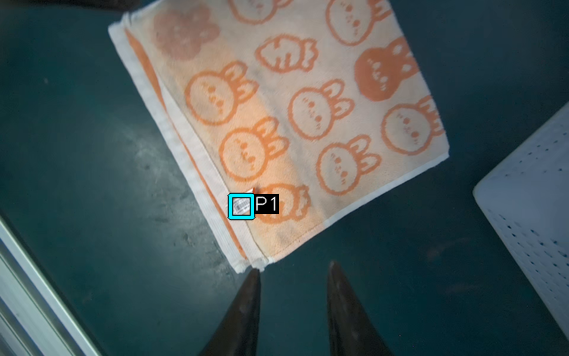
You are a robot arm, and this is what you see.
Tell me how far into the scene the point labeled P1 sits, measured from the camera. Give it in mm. 198
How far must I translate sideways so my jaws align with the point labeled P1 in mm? 40 left
